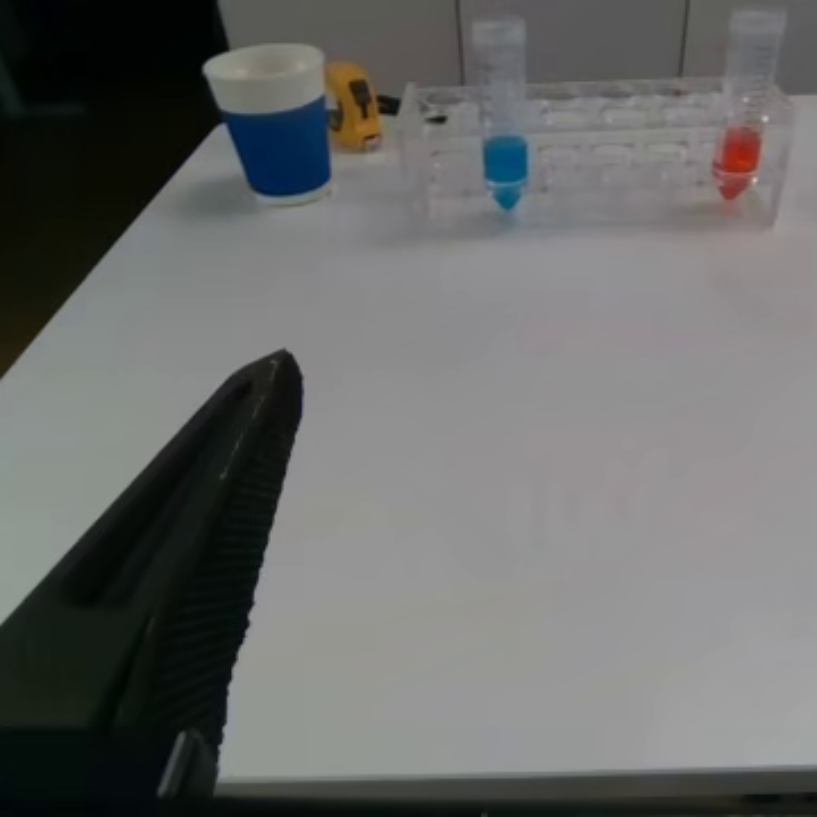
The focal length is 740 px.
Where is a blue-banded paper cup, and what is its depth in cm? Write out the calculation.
Pixel: (266, 78)
Opposite edges: (262, 46), (272, 203)
Apparent span = √((272 − 262)² + (203 − 46)²) = 157 px
Real span ≈ 10.6 cm
Depth = focal length × real span ÷ apparent span = 740 × 10.6 ÷ 157 = 50.0 cm
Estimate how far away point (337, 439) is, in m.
0.328
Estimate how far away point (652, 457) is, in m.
0.311
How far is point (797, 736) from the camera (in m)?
0.219
